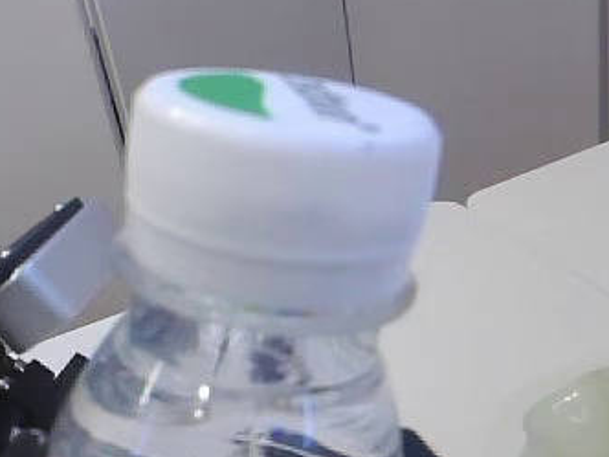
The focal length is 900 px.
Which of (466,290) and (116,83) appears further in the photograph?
(116,83)

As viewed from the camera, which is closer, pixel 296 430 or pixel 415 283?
pixel 296 430

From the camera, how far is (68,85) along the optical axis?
1.290m

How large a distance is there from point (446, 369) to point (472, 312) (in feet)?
0.258

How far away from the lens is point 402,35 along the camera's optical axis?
1538mm

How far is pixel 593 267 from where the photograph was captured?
798mm

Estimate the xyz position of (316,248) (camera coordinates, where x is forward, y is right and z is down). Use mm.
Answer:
(86, 1, 2)

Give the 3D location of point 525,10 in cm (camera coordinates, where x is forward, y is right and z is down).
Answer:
(161.3, 37.5, -37.3)

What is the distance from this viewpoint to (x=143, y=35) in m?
1.313

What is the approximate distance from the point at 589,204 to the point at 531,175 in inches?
3.63

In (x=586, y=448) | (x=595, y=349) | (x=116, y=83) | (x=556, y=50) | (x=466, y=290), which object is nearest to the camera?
(x=586, y=448)

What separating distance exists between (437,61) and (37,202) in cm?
71.6

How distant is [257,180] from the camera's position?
86 millimetres

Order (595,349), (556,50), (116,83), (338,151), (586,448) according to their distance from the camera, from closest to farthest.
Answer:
(338,151) < (586,448) < (595,349) < (116,83) < (556,50)

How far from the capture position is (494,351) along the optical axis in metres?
0.709

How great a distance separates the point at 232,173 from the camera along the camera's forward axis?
86mm

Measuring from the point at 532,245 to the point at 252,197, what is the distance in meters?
0.787

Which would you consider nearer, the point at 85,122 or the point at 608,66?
the point at 85,122

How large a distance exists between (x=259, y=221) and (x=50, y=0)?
1244 mm

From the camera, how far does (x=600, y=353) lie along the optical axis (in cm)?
69.0

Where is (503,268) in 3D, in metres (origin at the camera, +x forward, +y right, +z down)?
(0.814, 0.174, 0.036)

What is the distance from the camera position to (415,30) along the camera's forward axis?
1.542 meters

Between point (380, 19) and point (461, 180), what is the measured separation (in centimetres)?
35.4
